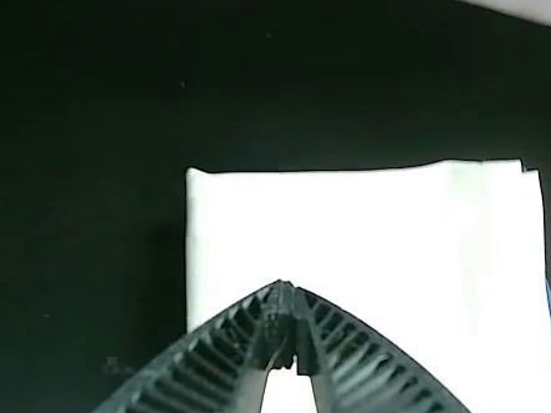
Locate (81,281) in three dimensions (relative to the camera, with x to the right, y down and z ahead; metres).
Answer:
(-0.095, 0.037, 0.291)

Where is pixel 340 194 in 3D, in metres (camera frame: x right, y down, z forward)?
(0.032, -0.006, 0.280)

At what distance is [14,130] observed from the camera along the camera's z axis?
0.307 meters

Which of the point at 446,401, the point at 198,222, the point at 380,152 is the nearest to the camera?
the point at 446,401

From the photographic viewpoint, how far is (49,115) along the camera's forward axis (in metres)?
0.312

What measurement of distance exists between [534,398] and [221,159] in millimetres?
206

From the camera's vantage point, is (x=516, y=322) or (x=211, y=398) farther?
(x=516, y=322)

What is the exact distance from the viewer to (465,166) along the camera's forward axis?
292 mm

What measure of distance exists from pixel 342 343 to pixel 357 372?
0.40 inches

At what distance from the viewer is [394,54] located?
36.2 cm

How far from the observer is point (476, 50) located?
0.375 meters

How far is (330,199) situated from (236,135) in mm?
79

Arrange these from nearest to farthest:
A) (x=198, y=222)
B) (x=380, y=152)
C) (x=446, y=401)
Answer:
(x=446, y=401)
(x=198, y=222)
(x=380, y=152)

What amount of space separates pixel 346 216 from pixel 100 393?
146 millimetres

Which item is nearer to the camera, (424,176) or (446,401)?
(446,401)

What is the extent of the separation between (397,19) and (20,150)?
24.0 centimetres

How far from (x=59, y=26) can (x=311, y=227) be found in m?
0.183

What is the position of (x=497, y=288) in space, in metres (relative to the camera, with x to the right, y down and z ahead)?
(0.112, 0.042, 0.275)

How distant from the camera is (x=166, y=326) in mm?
291

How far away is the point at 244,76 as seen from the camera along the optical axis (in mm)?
338

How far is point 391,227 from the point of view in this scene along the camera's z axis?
0.282 meters

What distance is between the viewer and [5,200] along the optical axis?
296 mm
